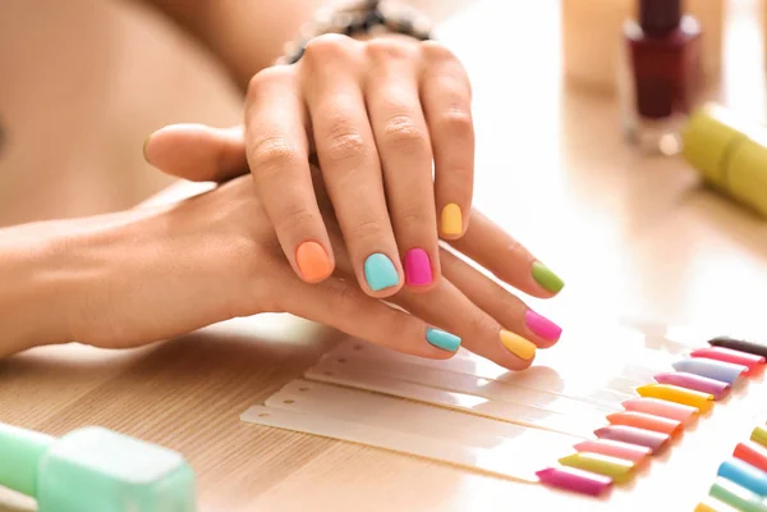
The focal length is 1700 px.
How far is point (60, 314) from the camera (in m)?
0.606
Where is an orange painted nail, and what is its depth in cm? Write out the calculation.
Location: (646, 421)
Opposite edges: (607, 415), (680, 428)
Apparent size = sqrt((680 - 607)^2 + (428 - 415)^2) = 74 px
True size ≈ 2.4 cm
Distance from the camera = focal length * true size / apparent size = 1700 * 2.4 / 74 = 55.1 cm
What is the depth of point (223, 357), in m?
0.612
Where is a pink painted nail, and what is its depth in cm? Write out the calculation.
Location: (694, 383)
Opposite edges: (656, 375), (729, 389)
Apparent size = sqrt((729 - 656)^2 + (389 - 375)^2) = 74 px
True size ≈ 2.5 cm
Distance from the camera = focal length * true size / apparent size = 1700 * 2.5 / 74 = 57.4 cm
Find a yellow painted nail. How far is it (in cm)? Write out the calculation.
Location: (678, 396)
Opposite edges: (637, 388), (712, 403)
Apparent size = sqrt((712 - 637)^2 + (403 - 388)^2) = 76 px
True size ≈ 2.5 cm
Distance from the camera = focal length * true size / apparent size = 1700 * 2.5 / 76 = 55.9 cm
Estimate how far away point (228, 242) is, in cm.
60.0
